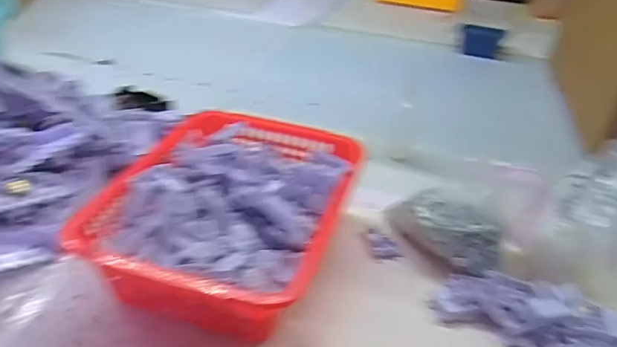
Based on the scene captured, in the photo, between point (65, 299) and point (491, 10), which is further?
point (491, 10)

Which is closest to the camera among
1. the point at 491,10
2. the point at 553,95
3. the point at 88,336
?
the point at 88,336

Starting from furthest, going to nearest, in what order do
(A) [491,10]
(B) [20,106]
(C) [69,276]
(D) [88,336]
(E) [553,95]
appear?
(A) [491,10]
(E) [553,95]
(B) [20,106]
(C) [69,276]
(D) [88,336]

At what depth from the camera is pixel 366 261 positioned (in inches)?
22.77

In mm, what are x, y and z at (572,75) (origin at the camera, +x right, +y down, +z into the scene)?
(491, -182, 1009)

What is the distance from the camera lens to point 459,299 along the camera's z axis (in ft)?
1.738

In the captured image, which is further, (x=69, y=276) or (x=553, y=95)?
(x=553, y=95)

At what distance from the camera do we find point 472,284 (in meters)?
0.536

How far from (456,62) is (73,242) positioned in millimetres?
934

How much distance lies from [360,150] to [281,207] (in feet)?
0.482

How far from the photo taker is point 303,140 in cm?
65.5

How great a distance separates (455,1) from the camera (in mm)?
1528

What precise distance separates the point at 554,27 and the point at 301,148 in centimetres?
93.7

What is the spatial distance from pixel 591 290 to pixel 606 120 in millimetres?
384

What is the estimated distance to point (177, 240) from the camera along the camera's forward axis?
49.2 centimetres

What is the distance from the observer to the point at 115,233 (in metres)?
0.491

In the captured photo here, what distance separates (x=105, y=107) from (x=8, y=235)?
0.842 feet

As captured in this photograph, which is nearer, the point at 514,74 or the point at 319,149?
the point at 319,149

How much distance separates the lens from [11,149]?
60.0 centimetres

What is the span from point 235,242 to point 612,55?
671mm

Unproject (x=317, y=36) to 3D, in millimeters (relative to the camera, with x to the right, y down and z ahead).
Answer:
(18, -320, 1240)

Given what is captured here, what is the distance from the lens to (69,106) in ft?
2.208

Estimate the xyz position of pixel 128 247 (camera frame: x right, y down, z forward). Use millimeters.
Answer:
(-167, 69, 476)
